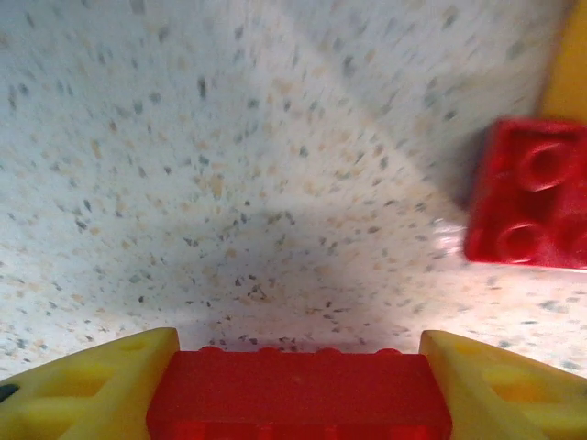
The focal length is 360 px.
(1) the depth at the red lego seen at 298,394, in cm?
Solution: 7.9 centimeters.
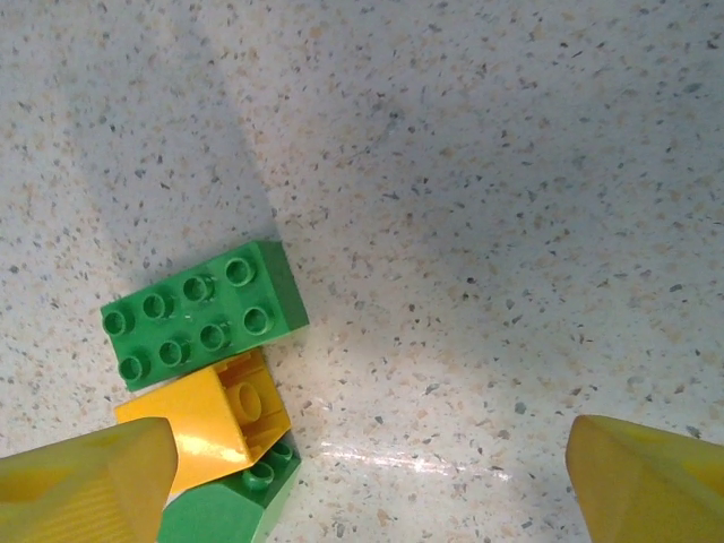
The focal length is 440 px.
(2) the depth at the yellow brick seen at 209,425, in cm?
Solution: 13.0 centimeters.
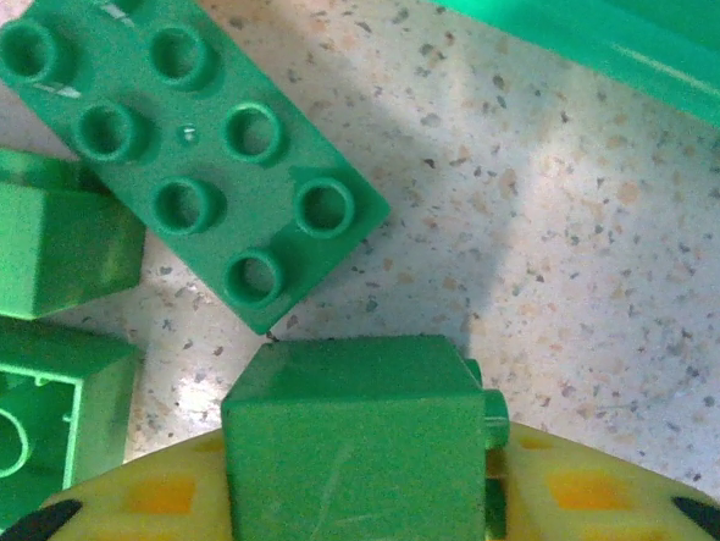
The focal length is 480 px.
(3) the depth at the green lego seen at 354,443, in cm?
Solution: 7.1 centimeters.
